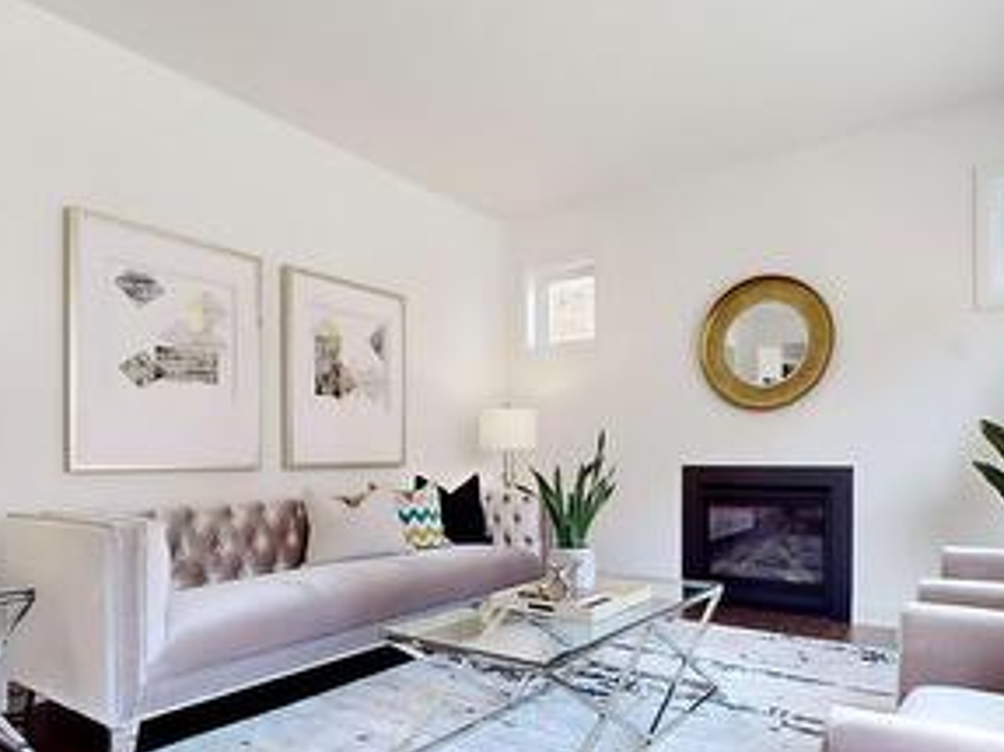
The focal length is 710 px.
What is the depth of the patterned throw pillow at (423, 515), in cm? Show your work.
Endpoints: (416, 485), (426, 549)
Physical size ≈ 32.2 cm
Size in pixels = √((426 - 416)² + (549 - 485)²) = 65 px
Distance from the camera = focal length · physical size / size in pixels = 710 · 32.2 / 65 = 351.7 cm
